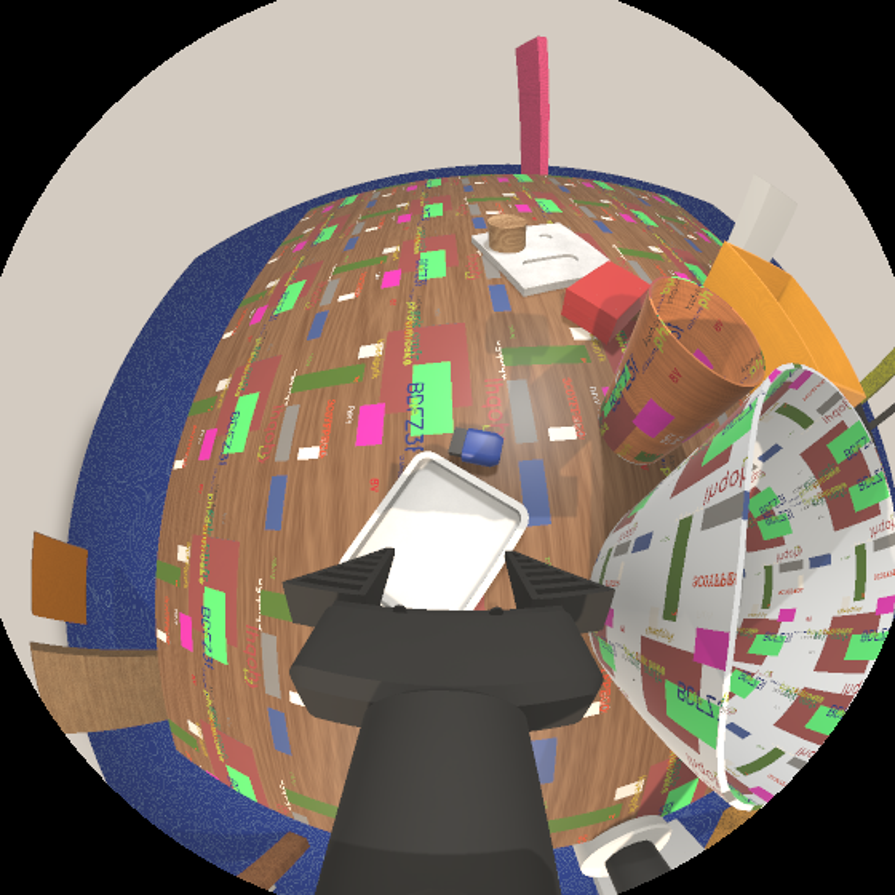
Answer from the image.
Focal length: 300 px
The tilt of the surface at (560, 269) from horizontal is 7°.
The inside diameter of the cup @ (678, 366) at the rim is 82 millimetres.
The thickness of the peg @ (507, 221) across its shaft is 49 millimetres.
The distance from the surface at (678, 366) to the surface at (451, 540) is 175 millimetres.
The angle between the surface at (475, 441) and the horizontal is 1°.
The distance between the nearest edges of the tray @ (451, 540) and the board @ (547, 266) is 210 millimetres.
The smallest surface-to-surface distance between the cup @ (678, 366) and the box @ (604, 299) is 53 millimetres.
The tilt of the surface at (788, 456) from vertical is 5°.
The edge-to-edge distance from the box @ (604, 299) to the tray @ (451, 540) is 188 millimetres.
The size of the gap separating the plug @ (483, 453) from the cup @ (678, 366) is 82 millimetres.
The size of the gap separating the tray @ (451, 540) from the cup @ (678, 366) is 89 millimetres.
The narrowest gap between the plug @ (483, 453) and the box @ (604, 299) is 154 millimetres.
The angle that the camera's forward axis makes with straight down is 25°.
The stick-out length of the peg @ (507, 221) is 38 millimetres.
